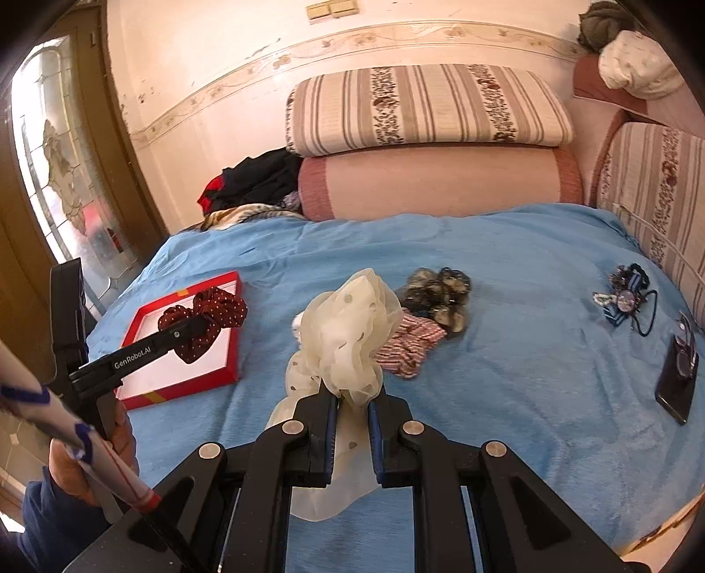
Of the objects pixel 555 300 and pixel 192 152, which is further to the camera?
pixel 192 152

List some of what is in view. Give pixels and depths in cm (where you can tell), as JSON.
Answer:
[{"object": "cream dotted scrunchie", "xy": [348, 335], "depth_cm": 10.7}, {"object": "red scrunchie", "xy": [226, 307], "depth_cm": 25.5}, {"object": "pink bolster", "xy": [436, 181], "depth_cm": 58.4}, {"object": "black phone", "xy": [677, 375]}, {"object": "tray", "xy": [185, 384], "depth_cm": 30.4}]

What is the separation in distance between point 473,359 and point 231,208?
2.583 feet

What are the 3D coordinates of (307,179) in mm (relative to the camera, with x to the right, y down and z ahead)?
(-112, -349, 690)

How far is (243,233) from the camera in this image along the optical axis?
0.688 metres

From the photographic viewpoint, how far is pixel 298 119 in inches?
22.41

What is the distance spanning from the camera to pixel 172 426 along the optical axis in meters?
0.279

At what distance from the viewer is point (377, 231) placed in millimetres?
577

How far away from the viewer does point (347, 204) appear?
66.9cm

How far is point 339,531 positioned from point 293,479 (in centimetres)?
18.4

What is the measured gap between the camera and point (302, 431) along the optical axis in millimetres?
73

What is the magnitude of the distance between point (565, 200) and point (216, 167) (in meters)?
1.266

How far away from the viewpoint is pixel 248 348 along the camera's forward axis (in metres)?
0.377

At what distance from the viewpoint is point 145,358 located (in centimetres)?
15.1

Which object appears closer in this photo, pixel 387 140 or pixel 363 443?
pixel 363 443

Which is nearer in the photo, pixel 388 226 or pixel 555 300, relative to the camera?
pixel 555 300

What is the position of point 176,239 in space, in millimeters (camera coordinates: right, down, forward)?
(-562, -215, 740)

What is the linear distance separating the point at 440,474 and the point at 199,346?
0.795ft
